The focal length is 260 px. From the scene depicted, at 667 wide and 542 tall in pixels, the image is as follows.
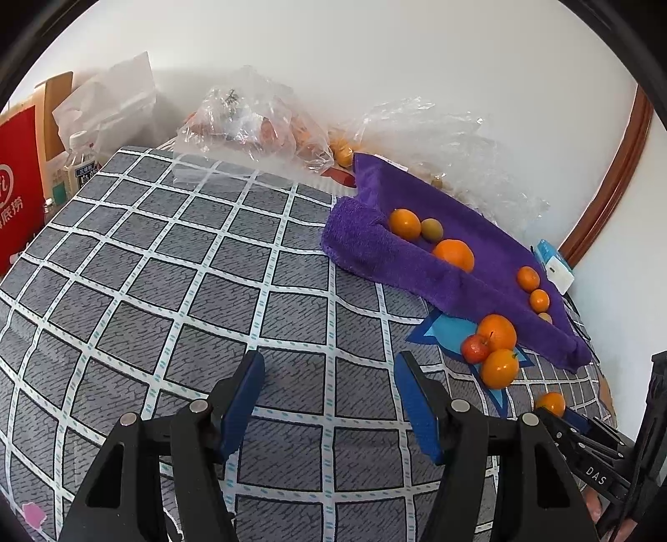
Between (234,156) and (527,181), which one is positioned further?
(527,181)

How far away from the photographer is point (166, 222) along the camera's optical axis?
16.1 cm

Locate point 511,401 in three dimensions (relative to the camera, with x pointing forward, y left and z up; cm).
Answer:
(16.2, -15.4, -9.4)

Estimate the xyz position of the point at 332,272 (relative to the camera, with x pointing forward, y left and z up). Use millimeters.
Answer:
(180, -2, 12)

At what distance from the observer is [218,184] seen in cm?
20.4

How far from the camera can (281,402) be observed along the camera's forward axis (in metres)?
0.113

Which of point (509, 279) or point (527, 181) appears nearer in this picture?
point (509, 279)

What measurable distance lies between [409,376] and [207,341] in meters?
0.098

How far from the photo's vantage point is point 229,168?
0.717 ft

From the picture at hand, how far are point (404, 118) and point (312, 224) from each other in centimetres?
29.7

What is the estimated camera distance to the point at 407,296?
19.7 centimetres

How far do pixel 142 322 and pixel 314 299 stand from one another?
0.341 ft

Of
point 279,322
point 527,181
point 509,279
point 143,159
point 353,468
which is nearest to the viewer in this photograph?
point 353,468

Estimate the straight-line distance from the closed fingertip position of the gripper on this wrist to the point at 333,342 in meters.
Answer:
0.015

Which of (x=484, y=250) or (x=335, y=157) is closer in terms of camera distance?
(x=484, y=250)

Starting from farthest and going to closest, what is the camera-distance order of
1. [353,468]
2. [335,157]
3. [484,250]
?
[335,157]
[484,250]
[353,468]

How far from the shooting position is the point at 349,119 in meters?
0.358

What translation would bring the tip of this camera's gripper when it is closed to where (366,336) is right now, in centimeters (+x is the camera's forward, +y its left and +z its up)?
(3.0, -2.4, 0.5)

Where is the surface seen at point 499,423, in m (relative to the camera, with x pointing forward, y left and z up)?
(0.064, -0.058, -0.045)

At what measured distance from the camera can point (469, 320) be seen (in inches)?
8.16

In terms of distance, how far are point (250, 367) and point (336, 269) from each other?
10.6 centimetres

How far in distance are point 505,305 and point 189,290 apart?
0.250 metres

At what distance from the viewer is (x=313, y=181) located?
0.294 m

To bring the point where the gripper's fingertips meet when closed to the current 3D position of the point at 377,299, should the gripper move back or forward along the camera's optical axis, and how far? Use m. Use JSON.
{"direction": "forward", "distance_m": 0.055}

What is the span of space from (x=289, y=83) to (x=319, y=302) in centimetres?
42.0

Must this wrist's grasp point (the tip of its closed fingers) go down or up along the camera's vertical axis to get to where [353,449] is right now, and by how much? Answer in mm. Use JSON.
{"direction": "down", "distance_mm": 43}

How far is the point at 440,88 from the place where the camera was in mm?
327
